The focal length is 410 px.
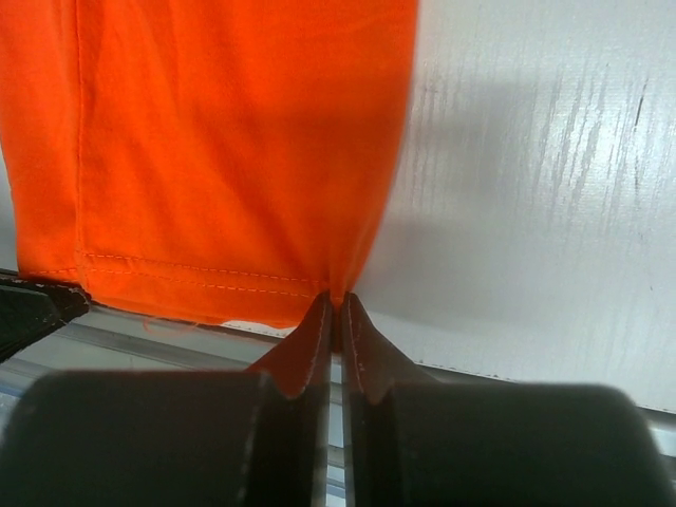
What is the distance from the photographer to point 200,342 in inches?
7.31

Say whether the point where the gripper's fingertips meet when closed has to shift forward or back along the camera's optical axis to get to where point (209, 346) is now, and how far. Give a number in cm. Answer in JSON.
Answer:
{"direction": "forward", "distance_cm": 3.6}

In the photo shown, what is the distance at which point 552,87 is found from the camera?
12.2cm

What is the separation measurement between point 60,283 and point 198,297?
0.236 feet

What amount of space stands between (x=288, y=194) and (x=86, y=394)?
126mm

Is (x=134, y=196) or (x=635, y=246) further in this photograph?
(x=134, y=196)

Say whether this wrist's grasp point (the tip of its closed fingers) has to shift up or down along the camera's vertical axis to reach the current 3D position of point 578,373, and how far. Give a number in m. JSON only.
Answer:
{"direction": "down", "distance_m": 0.024}

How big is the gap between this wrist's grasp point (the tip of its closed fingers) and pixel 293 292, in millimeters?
22

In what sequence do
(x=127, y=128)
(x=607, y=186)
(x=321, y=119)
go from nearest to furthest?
(x=607, y=186) → (x=321, y=119) → (x=127, y=128)

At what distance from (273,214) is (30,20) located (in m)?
0.133

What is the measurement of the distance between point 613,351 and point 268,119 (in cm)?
14.2

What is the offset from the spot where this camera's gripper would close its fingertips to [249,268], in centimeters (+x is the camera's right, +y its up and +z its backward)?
(-3.6, 1.0, -1.6)

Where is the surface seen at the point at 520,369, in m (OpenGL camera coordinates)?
(0.062, -0.042, -0.143)

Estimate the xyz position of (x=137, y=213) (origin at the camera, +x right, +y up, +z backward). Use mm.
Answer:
(-88, 16, -175)

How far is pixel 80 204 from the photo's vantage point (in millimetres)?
184

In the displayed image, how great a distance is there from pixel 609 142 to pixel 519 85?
0.031 metres

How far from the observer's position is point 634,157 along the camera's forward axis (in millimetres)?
120

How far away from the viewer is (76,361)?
211mm

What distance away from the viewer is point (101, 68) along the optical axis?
0.168 m

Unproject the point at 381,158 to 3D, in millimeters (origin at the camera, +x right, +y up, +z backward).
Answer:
(13, 32, -142)

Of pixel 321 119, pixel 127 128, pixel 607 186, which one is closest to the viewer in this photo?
pixel 607 186

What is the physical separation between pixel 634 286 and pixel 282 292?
0.120 m

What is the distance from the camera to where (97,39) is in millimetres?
166

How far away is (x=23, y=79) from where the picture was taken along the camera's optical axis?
0.585 feet

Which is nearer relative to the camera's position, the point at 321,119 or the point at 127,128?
the point at 321,119

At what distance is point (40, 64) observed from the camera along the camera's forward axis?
175 millimetres

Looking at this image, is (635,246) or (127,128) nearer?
(635,246)
